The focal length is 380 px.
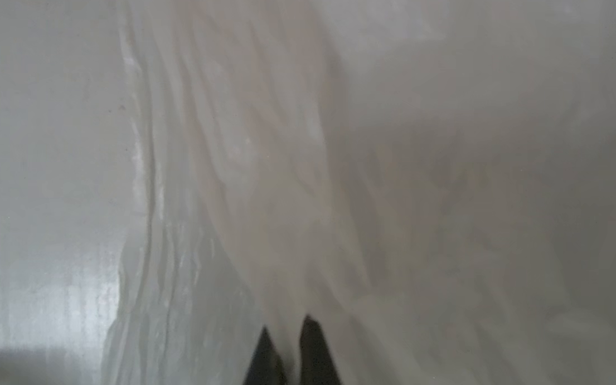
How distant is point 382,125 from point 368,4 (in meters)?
0.034

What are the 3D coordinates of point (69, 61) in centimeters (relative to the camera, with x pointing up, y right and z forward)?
(3.6, -7.0, 10.2)

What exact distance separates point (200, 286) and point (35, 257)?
0.164 ft

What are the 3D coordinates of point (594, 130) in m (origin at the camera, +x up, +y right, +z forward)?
(0.019, 0.088, 0.119)

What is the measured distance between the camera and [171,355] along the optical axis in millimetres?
116

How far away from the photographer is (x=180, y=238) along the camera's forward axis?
11.1 cm

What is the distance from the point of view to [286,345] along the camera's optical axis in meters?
0.089

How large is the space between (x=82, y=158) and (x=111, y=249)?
0.027m

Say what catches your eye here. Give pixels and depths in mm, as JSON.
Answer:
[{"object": "plastic bag", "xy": [379, 96], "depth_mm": 110}]

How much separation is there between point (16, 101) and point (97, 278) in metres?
0.055

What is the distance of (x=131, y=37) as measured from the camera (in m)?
0.101

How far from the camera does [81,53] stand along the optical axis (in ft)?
0.335

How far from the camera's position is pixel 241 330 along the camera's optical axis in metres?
0.116

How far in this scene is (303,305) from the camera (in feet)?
0.377

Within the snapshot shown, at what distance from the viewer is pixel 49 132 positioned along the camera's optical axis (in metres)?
0.105
